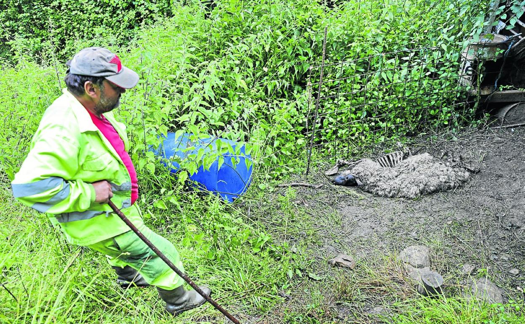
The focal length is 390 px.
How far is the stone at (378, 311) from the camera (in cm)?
270.1
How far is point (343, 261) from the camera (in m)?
3.115
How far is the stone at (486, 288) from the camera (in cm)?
269.3
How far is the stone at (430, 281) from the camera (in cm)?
270.1
